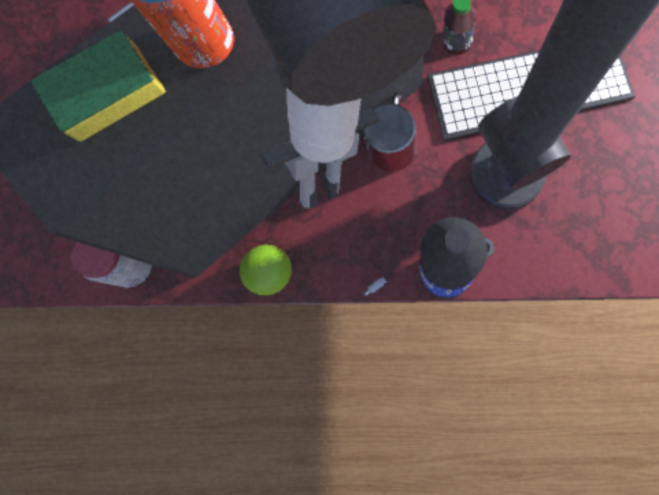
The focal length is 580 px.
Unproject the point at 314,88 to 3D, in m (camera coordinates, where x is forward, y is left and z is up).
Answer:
(0.361, 0.008, 0.098)

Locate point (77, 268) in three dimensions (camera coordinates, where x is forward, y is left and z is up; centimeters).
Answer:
(93.5, 35.9, -2.8)

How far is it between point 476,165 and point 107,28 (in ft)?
1.862

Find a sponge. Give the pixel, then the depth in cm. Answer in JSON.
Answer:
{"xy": [97, 87], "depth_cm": 64.3}

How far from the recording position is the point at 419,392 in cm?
171.0

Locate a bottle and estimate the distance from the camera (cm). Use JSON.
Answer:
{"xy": [459, 25], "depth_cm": 93.8}

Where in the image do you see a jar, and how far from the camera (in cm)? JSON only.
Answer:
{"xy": [174, 0], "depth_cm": 55.0}

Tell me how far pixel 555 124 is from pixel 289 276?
1.627ft

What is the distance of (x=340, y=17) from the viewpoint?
0.307m

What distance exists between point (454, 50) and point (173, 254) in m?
0.588

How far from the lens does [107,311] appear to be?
1896mm

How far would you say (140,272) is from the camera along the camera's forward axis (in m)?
1.009

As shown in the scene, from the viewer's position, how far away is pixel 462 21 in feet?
3.055

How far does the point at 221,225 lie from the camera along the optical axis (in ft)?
3.035

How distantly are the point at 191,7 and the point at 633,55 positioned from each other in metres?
0.812

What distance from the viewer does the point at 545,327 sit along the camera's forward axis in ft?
5.515

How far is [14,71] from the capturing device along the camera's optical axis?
1148 mm
